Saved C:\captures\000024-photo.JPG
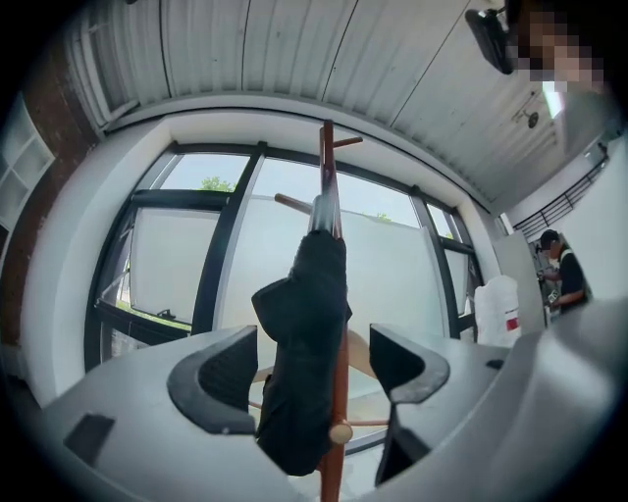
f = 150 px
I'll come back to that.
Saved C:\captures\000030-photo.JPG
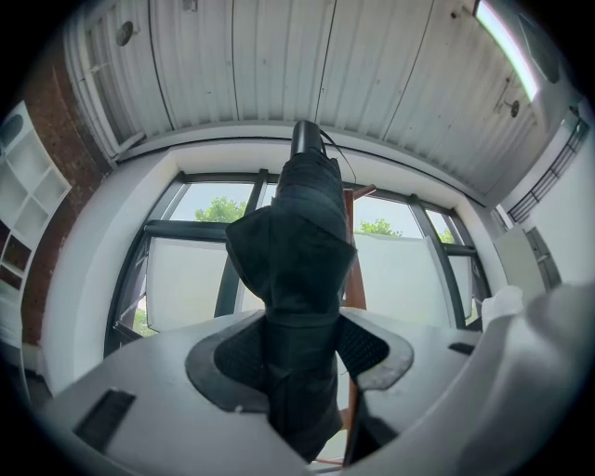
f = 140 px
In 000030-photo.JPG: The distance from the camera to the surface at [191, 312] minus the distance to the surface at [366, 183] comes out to -0.547 meters.
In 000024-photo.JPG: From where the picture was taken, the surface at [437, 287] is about 1.012 meters away.
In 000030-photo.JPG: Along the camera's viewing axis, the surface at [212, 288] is 0.776 meters out.
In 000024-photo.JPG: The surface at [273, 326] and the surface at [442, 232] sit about 2.092 meters from each other.
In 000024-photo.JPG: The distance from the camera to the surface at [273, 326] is 0.127 meters.
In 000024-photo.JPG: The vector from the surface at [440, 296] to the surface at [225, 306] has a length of 1.516 meters.
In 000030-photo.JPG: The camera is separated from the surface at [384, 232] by 1.079 meters.
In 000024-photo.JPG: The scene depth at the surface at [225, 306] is 0.655 meters.
